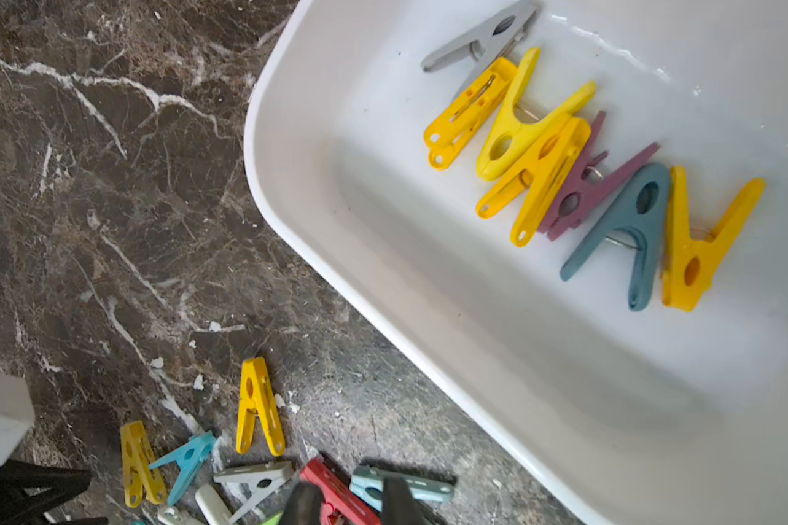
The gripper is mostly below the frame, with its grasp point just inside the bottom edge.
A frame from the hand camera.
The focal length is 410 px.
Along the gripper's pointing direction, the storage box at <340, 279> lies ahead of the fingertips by 8.7 centimetres.
